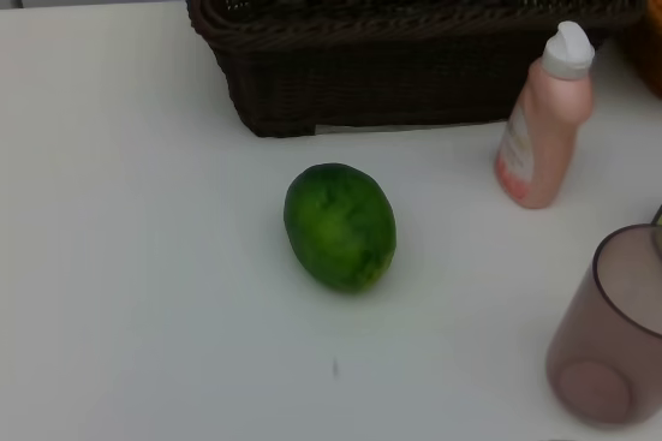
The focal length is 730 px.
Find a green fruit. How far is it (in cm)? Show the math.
Position in the image: (340, 227)
Edge pixels: (323, 164), (359, 292)
Size in the image = √((359 - 323)² + (292 - 164)²) = 133 px
Real size ≈ 8.2 cm
Depth = focal length × real size / size in the image = 730 × 8.2 / 133 = 45.0 cm
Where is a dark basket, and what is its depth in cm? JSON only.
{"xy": [374, 72], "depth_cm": 48.4}
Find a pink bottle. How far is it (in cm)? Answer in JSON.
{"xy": [544, 133], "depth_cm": 44.5}
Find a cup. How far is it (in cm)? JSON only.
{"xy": [614, 338], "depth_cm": 33.7}
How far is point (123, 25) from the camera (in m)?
0.622
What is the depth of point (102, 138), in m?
0.537
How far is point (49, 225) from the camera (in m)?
0.485
